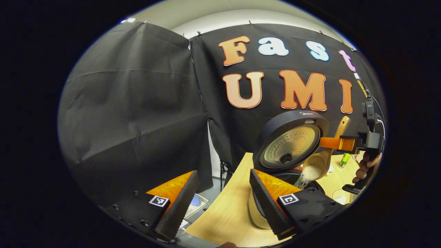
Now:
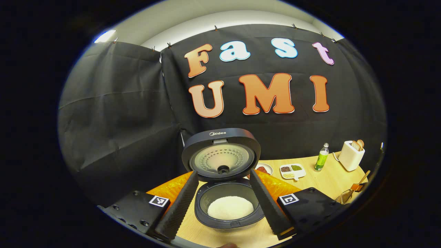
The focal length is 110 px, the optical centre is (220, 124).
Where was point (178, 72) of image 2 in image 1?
[210, 60]
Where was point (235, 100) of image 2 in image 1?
[272, 93]
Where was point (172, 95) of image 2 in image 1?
[202, 83]
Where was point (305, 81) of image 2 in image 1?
[335, 83]
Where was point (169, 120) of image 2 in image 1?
[198, 108]
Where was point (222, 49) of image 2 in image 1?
[260, 43]
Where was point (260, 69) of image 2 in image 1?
[298, 67]
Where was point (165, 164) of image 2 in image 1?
[189, 156]
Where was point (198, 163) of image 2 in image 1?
[269, 149]
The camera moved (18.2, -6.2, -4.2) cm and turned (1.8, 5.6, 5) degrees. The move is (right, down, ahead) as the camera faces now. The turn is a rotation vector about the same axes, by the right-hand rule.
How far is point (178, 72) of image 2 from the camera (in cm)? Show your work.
Same point in image 1: (210, 60)
Lens distortion: too large to triangulate
Estimated depth ≈ 92.0 cm
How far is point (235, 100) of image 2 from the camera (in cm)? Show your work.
Same point in image 1: (272, 93)
Lens distortion: too large to triangulate
Estimated depth ≈ 76.1 cm
